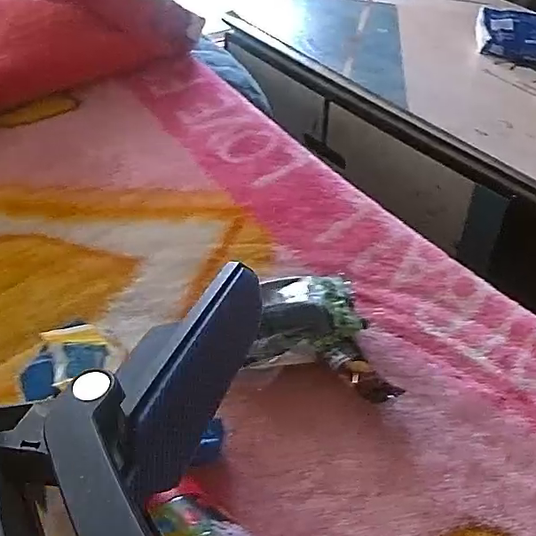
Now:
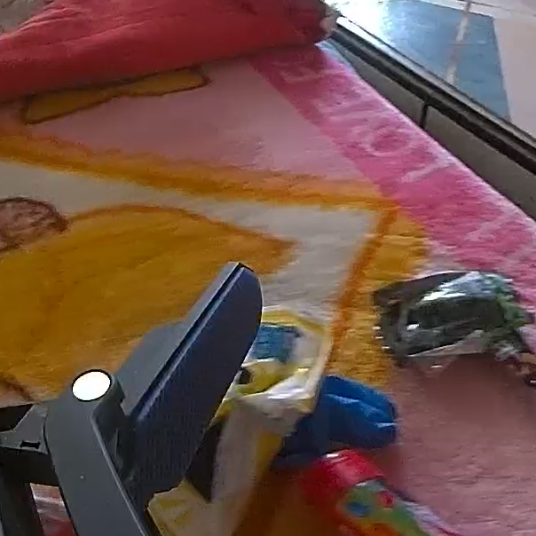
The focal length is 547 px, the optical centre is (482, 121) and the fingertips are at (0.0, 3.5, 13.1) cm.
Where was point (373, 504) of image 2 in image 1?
[179, 521]
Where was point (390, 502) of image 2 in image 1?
[197, 520]
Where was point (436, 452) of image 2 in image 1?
[268, 467]
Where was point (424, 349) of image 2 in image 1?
[252, 361]
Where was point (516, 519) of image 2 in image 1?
out of view
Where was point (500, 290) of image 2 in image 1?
[331, 295]
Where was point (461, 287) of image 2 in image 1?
[290, 293]
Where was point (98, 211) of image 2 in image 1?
out of view
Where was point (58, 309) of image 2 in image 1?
out of view
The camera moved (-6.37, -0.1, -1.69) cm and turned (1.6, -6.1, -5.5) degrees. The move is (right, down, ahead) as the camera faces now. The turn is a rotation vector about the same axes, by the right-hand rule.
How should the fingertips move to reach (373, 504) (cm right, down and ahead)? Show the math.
Same point in image 1: (179, 521)
Lens distortion: too large to triangulate
Estimated depth ≈ 14.7 cm
Right of the camera ≈ -3.6 cm
Down from the camera ≈ 12.8 cm
Offset = (right, down, depth) - fingertips = (-3.6, 12.8, 14.7) - (0.0, 3.5, 13.1) = (-3.6, 9.3, 1.6) cm
Between the fingers? no
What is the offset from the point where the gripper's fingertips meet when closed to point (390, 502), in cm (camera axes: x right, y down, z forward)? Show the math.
Same point in image 1: (197, 520)
Lens distortion: too large to triangulate
Estimated depth ≈ 15.0 cm
Right of the camera ≈ -3.1 cm
Down from the camera ≈ 12.9 cm
Offset = (right, down, depth) - fingertips = (-3.1, 12.9, 15.0) - (0.0, 3.5, 13.1) = (-3.1, 9.4, 1.9) cm
Between the fingers? no
